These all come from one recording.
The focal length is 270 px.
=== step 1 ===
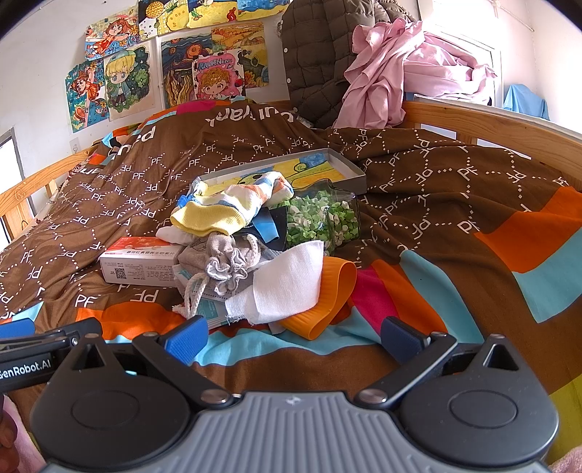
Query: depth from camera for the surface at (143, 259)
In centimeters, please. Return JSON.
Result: {"result_cm": 33.0}
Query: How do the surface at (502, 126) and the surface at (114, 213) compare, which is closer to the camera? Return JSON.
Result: {"result": "surface at (502, 126)"}
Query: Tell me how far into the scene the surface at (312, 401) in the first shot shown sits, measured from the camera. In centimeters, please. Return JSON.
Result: {"result_cm": 5.4}
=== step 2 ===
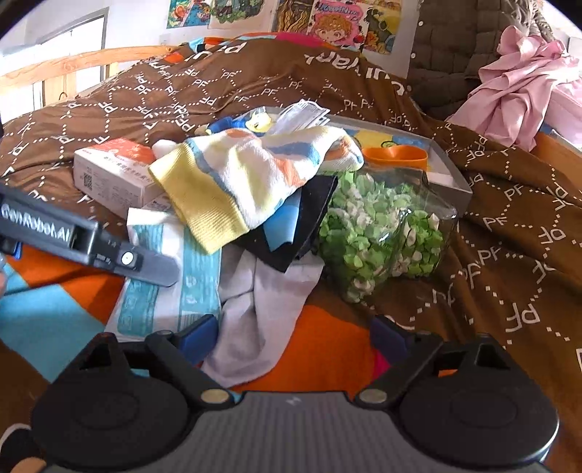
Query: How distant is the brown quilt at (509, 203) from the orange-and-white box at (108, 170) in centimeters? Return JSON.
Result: {"result_cm": 45.2}
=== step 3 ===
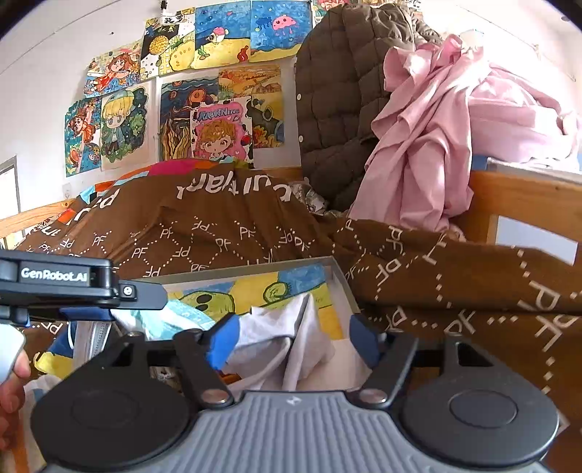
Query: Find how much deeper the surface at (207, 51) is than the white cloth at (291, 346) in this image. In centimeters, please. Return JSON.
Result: {"result_cm": 68.6}
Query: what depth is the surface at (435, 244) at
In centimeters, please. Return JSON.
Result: {"result_cm": 21.4}
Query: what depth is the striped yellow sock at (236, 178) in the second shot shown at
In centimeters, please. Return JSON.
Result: {"result_cm": 17.1}
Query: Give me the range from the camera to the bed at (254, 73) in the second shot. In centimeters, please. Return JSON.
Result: {"result_cm": 57.1}
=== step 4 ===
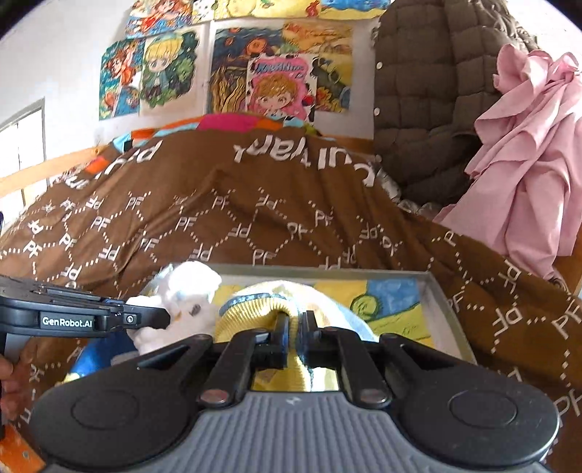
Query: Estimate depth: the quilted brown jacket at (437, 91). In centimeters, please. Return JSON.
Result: {"result_cm": 46.1}
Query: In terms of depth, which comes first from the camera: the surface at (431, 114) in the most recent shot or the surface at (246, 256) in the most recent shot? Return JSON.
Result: {"result": "surface at (246, 256) in the most recent shot"}
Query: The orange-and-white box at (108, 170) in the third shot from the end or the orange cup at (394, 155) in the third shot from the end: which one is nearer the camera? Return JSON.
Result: {"result": "orange-and-white box"}
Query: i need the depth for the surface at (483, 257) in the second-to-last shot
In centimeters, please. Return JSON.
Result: {"result_cm": 16.6}
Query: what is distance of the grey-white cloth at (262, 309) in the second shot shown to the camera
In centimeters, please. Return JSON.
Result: {"result_cm": 16.5}
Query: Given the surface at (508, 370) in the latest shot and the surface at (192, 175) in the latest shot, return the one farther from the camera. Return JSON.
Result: {"result": "surface at (192, 175) in the latest shot"}
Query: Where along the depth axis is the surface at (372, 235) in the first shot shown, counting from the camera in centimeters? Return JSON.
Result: {"result_cm": 37.4}
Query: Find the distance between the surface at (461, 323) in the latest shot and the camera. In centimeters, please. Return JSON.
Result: {"result_cm": 23.2}
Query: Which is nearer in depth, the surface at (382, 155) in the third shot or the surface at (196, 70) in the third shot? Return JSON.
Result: {"result": "surface at (382, 155) in the third shot"}
